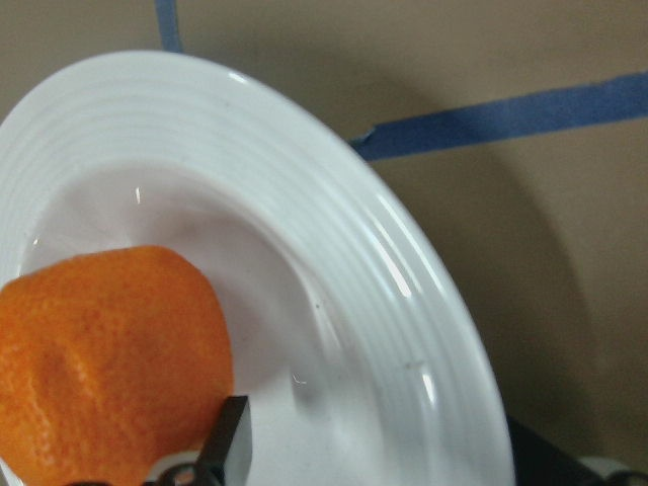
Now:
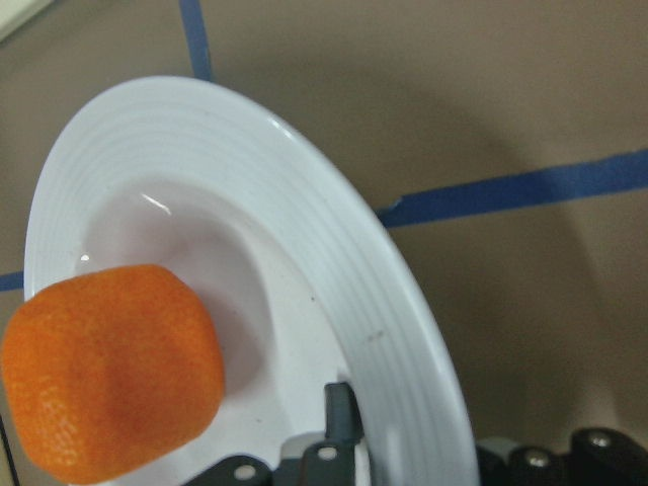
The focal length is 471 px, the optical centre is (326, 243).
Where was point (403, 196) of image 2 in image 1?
[376, 126]
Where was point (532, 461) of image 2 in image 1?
on the gripper
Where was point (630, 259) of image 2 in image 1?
[631, 201]
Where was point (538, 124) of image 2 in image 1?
[535, 37]
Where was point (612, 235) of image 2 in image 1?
[612, 172]
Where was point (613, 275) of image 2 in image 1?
[610, 221]
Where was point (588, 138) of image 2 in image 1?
[593, 54]
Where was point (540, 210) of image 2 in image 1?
[530, 141]
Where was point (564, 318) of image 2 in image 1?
[549, 270]
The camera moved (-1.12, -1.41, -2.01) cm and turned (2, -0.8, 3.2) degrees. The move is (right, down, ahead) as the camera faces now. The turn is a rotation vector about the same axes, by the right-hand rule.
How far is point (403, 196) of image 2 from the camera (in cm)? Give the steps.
In image 1: (376, 126)
Lens distortion: small
Corrected for the turn = (376, 126) rotated by (-2, 0.8, -3.2) degrees = (376, 140)
Parallax in y = 140 - 196 = -56 px
Pixels from centre = 140 - 243 = -103 px
Depth = (focal length · move down - pixels from centre · move ahead) / parallax = (471 · (-1.41) - (-103) · (-2.01)) / (-56) = (-664.11 - 207.03) / (-56) = -871.14 / (-56) = 15.6 cm
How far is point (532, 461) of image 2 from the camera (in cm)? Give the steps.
In image 1: it moves with the camera, so can't triangulate
Estimated depth ≈ 10.5 cm
